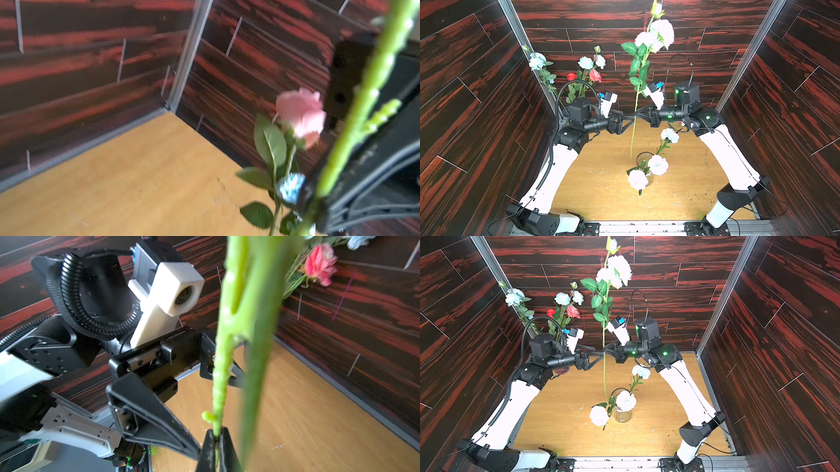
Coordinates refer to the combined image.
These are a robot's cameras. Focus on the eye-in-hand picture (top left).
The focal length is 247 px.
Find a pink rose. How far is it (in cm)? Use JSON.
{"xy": [301, 120], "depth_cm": 26.2}
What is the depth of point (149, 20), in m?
0.618
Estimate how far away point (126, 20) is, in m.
0.551
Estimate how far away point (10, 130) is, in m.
0.465
